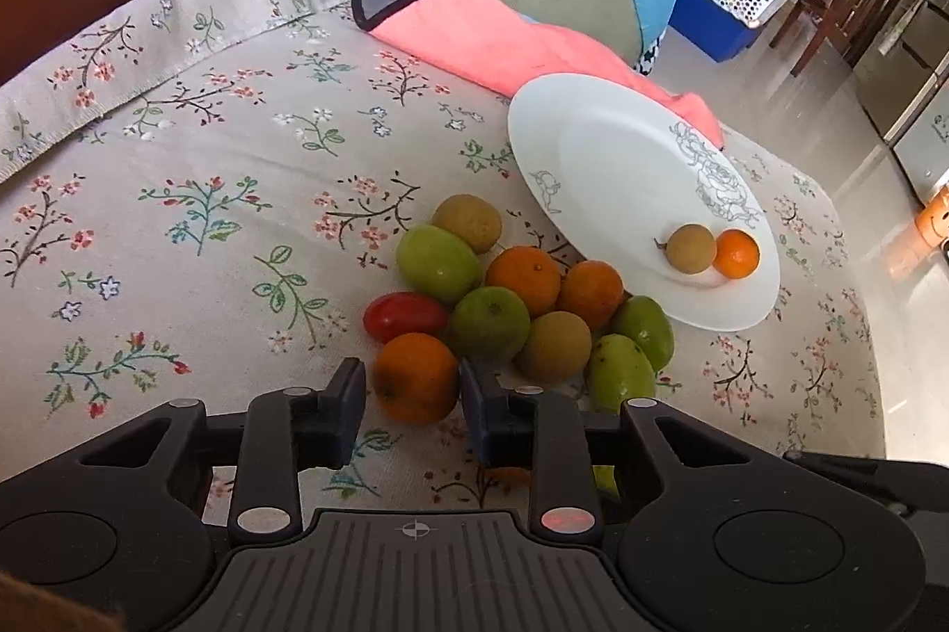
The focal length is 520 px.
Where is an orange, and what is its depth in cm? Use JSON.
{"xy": [527, 270], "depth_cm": 20.6}
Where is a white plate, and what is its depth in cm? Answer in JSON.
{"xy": [611, 163], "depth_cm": 30.4}
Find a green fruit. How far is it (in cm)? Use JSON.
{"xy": [437, 263], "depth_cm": 19.9}
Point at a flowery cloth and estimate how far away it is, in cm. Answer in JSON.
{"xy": [182, 204], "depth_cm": 20.8}
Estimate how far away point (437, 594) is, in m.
0.048
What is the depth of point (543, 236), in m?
0.252
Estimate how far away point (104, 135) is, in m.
0.223
